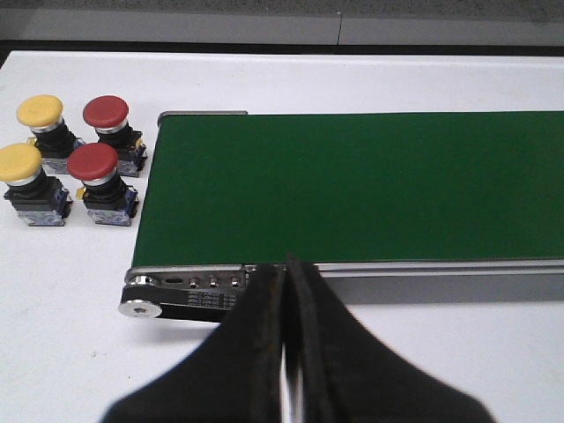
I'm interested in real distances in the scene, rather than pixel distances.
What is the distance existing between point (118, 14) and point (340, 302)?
533 mm

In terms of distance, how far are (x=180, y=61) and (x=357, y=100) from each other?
0.746 ft

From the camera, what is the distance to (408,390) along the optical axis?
0.060m

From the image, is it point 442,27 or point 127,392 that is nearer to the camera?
point 127,392

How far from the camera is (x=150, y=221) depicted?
318 millimetres

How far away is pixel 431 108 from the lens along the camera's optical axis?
1.637ft

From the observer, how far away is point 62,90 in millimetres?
507

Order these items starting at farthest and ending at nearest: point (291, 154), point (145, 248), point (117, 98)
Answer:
point (117, 98)
point (291, 154)
point (145, 248)

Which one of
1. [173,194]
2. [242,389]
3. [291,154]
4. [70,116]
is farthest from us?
[70,116]

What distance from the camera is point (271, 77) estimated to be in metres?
0.530

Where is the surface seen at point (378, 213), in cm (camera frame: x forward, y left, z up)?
(32.5, -7.2, -1.6)

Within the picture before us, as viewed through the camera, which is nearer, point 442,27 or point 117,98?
point 117,98

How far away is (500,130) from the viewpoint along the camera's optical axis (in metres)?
0.380

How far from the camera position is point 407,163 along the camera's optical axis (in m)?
0.356

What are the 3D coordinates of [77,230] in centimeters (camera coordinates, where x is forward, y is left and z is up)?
(39.3, 18.5, -3.5)

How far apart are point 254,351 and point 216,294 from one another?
0.766 feet

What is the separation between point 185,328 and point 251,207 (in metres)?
0.110

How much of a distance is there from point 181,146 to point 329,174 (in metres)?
0.126

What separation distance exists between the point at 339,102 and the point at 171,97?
196 millimetres

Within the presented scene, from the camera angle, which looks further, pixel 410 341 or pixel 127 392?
pixel 410 341

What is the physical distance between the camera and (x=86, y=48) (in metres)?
0.556

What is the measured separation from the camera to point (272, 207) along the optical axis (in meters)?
0.328

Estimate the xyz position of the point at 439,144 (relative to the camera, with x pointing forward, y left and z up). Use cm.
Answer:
(36.9, -13.3, 4.0)
